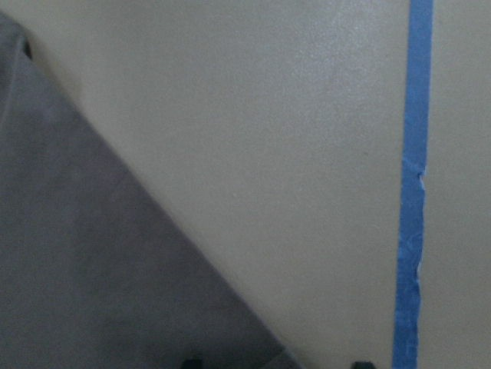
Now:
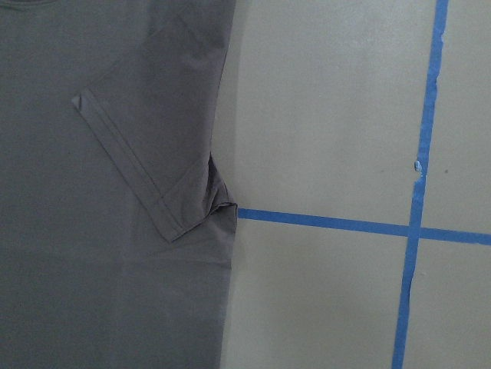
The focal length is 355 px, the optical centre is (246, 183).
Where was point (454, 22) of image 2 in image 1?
[446, 151]
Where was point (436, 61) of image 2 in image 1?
[415, 231]
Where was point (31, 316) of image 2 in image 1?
out of view
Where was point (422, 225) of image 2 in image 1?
out of view
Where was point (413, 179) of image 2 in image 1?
out of view
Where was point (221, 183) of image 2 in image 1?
out of view
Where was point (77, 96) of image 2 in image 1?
out of view
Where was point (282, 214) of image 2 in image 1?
out of view
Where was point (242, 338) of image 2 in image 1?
out of view
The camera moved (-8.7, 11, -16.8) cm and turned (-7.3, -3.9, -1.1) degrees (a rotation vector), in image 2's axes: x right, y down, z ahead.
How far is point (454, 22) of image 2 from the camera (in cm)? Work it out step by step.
Same point in image 1: (446, 151)
Lens distortion: small
Without the rotation = (446, 151) rotated by (7.3, 3.9, 1.1) degrees = (485, 107)
Disparity in y = 107 - 22 = 85 px
Pixels from centre = 107 - 183 = -76 px
Depth = (focal length * move down - pixels from centre * move ahead) / disparity = (355 * 11 - (-76) * (-16.8)) / 85 = (3905 - 1276.8) / 85 = 2628.2 / 85 = 30.9 cm
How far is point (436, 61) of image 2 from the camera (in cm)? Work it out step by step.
Same point in image 1: (415, 231)
Lens distortion: small
Without the rotation = (415, 231) rotated by (7.3, 3.9, 1.1) degrees = (443, 190)
Disparity in y = 190 - 61 = 129 px
Pixels from centre = 190 - 183 = 7 px
Depth = (focal length * move down - pixels from centre * move ahead) / disparity = (355 * 11 - 7 * (-16.8)) / 129 = (3905 - (-117.6)) / 129 = 4022.6 / 129 = 31.2 cm
